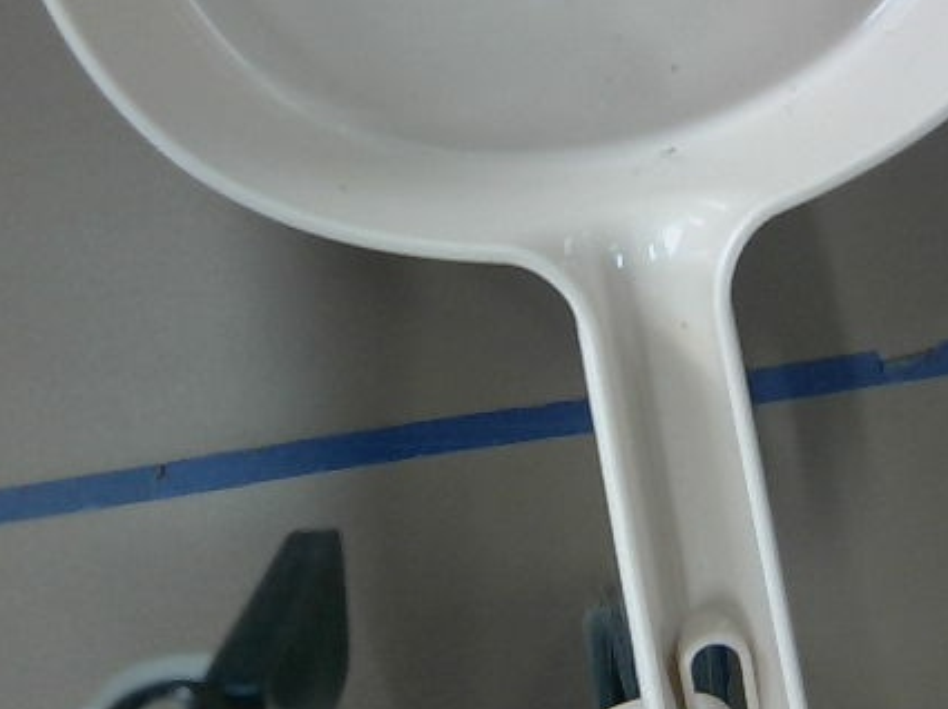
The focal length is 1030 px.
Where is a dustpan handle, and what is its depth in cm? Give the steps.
Location: (650, 302)
Edge pixels: (616, 556), (772, 533)
Apparent size = sqrt((772 - 616)^2 + (556 - 533)^2) = 158 px
Actual size ≈ 3.2 cm
Distance from the camera = focal length * actual size / apparent size = 1030 * 3.2 / 158 = 20.9 cm
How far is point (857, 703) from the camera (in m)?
0.286
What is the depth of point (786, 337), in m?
0.271
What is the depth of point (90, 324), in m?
0.261
